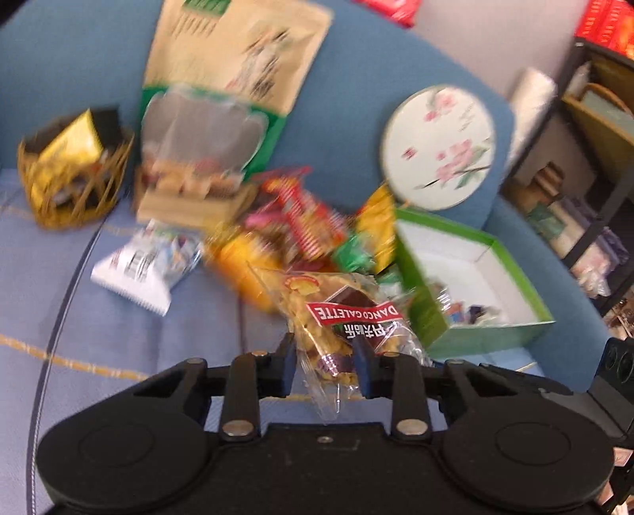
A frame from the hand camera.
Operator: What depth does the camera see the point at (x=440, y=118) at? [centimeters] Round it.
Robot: ~36cm
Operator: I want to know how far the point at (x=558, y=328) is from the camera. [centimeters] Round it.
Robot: ~37cm
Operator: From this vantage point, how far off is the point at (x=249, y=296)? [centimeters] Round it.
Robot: ~25cm
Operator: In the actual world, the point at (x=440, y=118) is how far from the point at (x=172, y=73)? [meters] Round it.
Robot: ~0.35m
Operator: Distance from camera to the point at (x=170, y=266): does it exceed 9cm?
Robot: Yes
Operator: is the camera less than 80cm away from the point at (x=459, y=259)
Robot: Yes
